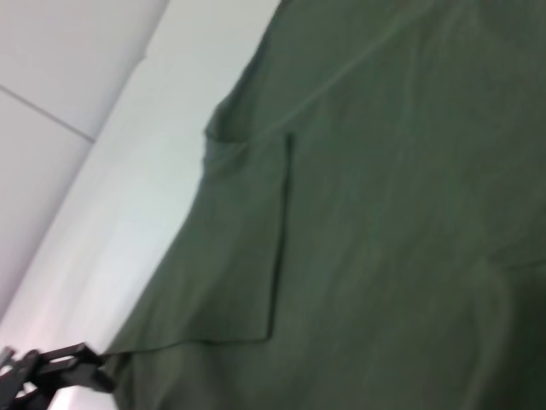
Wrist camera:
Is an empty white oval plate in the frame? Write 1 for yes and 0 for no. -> 0
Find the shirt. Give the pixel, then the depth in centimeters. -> (x=384, y=213), 35.1 centimeters
